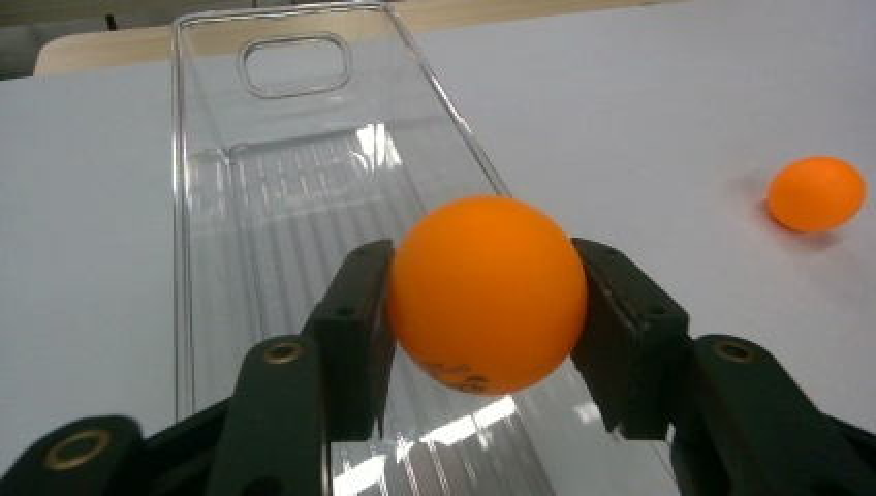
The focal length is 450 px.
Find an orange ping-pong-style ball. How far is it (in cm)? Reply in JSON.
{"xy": [488, 284], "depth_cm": 6.9}
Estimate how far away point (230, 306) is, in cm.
19.7
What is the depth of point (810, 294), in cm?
22.2
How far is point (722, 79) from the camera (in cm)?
34.4
